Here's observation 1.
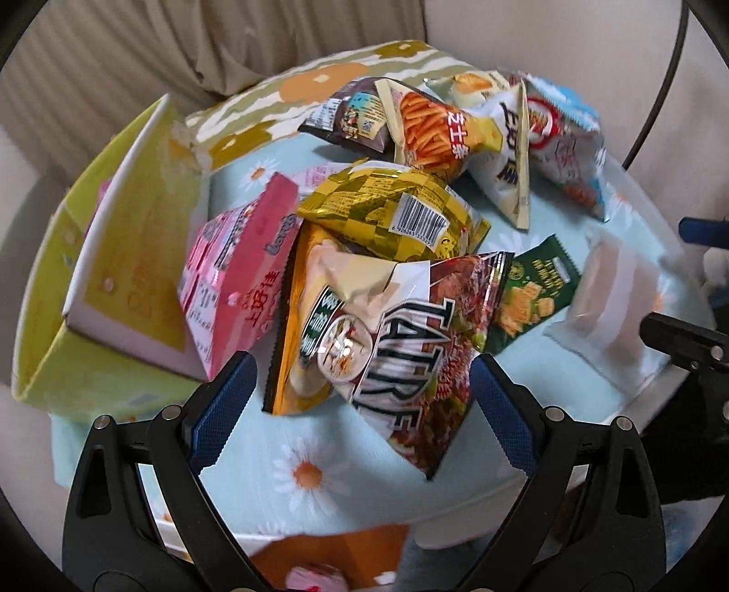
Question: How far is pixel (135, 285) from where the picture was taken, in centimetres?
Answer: 12.8 cm.

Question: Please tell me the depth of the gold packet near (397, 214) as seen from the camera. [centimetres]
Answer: 14.2 cm.

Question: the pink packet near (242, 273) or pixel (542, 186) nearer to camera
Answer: The pink packet near (242, 273).

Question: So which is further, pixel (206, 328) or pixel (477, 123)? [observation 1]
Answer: Pixel (477, 123).

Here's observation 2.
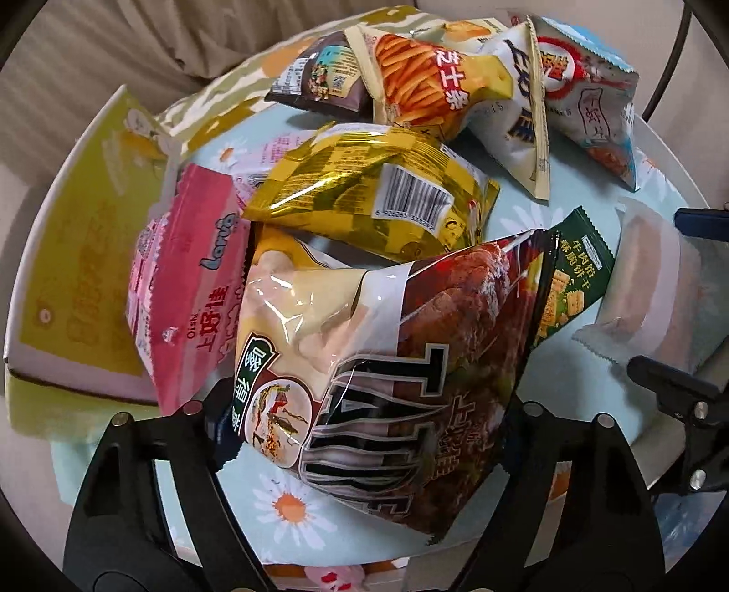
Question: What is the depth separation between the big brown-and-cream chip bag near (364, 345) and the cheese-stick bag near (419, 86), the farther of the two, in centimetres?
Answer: 4.4 cm.

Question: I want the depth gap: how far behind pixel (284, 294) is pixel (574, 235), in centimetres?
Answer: 4.3 cm.

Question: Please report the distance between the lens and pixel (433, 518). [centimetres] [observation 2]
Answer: 6.3 cm.

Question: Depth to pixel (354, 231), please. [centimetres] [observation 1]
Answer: 14.2 cm.

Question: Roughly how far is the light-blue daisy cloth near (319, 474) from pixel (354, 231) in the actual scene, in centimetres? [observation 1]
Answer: 14.4 cm.

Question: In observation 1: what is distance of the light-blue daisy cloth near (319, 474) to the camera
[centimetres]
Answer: 14.0 cm.

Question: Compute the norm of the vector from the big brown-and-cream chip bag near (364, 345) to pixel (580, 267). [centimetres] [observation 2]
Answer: 12.4 cm.

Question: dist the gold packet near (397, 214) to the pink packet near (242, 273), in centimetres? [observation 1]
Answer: 8.5 cm.

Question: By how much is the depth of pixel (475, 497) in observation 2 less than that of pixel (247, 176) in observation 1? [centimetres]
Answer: 19.7 cm.

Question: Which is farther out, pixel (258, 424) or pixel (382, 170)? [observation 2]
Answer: Pixel (382, 170).

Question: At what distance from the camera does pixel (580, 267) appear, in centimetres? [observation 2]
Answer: 11.4 cm.

